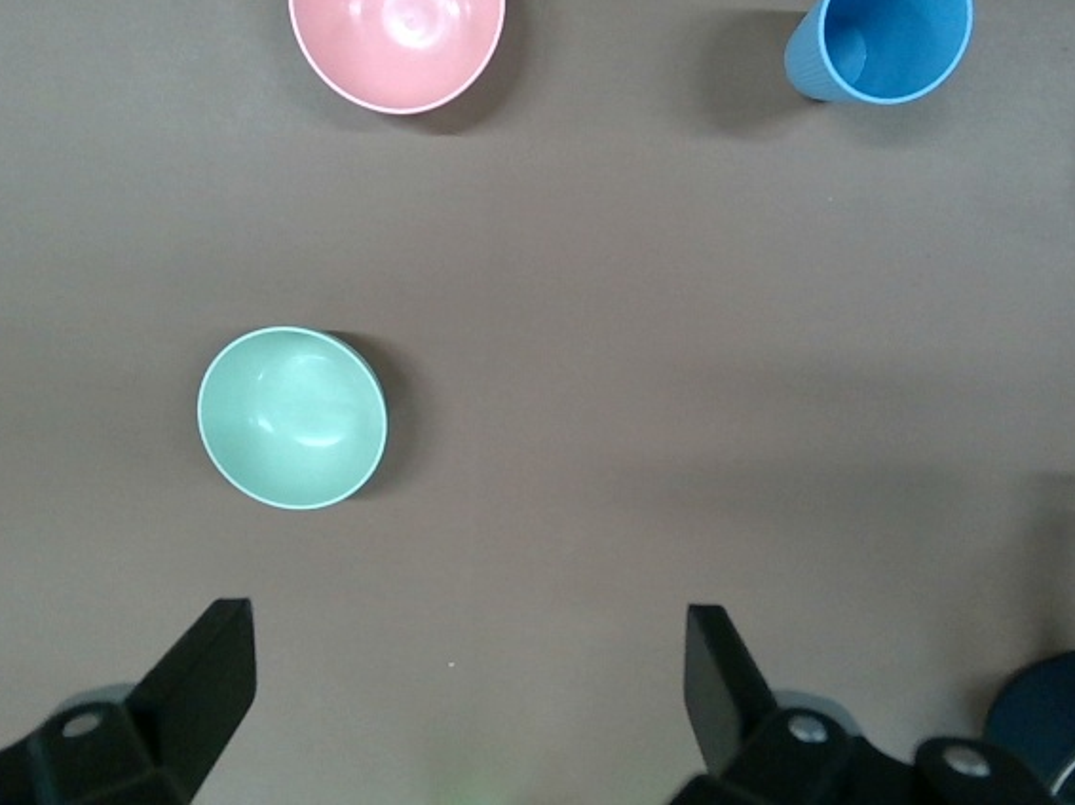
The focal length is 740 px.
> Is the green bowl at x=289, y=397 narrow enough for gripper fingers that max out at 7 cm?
Nope
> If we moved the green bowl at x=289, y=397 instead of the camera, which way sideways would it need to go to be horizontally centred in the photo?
right
